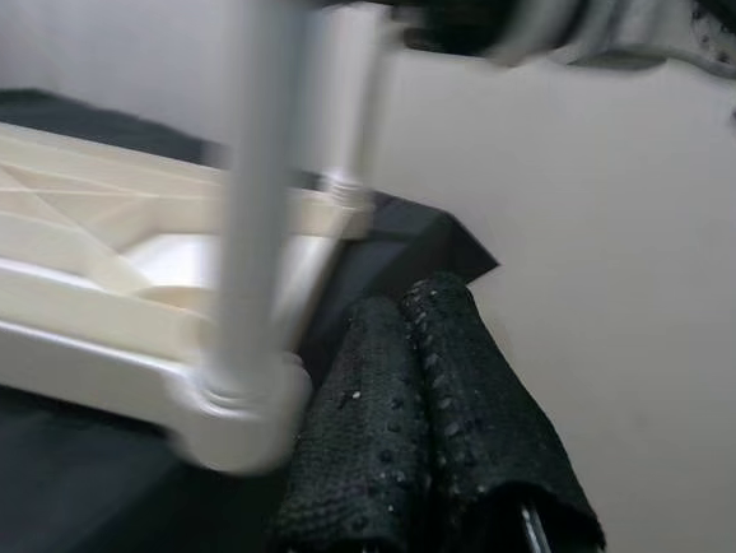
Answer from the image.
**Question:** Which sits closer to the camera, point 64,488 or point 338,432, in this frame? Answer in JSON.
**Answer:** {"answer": "point 338,432"}

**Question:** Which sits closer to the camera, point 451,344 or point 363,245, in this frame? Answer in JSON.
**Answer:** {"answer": "point 451,344"}

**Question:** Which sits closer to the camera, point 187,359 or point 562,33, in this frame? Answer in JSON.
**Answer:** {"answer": "point 562,33"}

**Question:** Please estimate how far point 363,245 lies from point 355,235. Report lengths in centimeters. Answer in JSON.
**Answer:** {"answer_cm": 1.4}

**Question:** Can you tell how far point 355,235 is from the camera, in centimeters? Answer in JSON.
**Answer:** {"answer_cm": 56.2}

